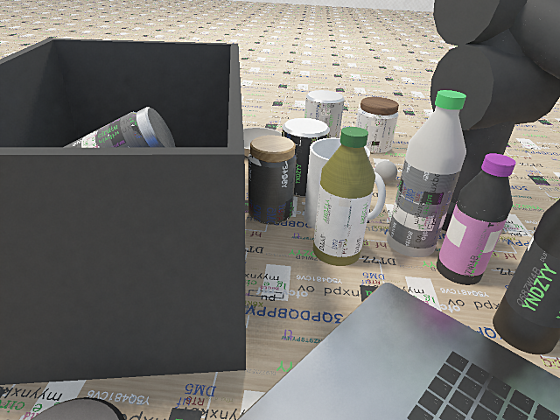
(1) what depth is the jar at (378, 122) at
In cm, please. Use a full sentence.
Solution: The picture puts the jar at (378, 122) at a depth of 75.5 centimeters.
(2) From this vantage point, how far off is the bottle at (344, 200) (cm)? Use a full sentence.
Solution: In this image, the depth of the bottle at (344, 200) is roughly 44.7 centimeters.
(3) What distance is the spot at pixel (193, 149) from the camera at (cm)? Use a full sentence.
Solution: The camera is separated from the spot at pixel (193, 149) by 25.2 centimeters.
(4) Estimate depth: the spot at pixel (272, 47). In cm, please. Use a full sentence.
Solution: Seen from the camera, the spot at pixel (272, 47) lies at a depth of 170.1 centimeters.
